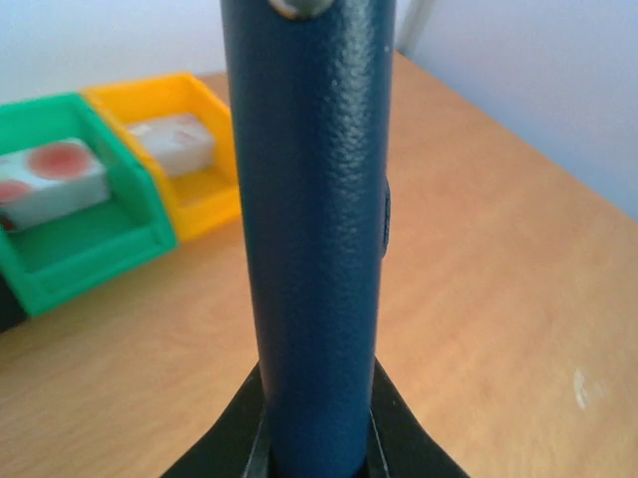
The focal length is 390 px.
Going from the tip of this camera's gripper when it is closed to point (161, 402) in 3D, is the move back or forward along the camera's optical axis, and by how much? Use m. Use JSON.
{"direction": "forward", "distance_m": 0.191}

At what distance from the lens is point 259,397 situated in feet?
0.230

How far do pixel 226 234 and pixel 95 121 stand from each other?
158 mm

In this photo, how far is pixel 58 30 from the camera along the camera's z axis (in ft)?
1.424

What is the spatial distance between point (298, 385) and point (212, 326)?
0.305m

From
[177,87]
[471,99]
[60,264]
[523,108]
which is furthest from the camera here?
[471,99]

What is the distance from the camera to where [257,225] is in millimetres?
43

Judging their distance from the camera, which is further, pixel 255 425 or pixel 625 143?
pixel 625 143

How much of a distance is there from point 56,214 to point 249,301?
19.7 cm

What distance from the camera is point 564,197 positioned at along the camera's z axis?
598mm

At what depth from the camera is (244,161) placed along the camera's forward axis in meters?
0.042

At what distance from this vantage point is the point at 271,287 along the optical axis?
0.045m

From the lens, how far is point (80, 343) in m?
0.300

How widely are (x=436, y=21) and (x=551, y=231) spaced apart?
1.609 feet

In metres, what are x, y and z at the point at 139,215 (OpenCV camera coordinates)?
(-0.164, -0.019, 0.360)

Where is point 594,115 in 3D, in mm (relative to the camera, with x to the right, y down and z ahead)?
(452, -197, 627)

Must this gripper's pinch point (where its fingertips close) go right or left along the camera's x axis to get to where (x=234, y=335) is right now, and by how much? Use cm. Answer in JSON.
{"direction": "left", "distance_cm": 7.0}

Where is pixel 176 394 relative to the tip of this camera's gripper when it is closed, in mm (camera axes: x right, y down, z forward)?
(-105, 86, 197)

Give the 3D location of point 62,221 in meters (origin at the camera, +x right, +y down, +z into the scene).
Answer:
(-0.238, -0.014, 0.362)

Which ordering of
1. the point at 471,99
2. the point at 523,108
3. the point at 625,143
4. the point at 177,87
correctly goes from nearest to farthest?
the point at 177,87, the point at 625,143, the point at 523,108, the point at 471,99

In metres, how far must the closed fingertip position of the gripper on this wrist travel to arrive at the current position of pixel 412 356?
0.289

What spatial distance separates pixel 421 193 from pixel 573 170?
35.1cm

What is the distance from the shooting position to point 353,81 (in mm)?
37

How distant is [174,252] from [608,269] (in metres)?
0.538

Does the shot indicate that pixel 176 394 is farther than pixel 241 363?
No

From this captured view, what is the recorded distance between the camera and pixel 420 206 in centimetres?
50.2

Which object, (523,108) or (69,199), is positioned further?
(523,108)
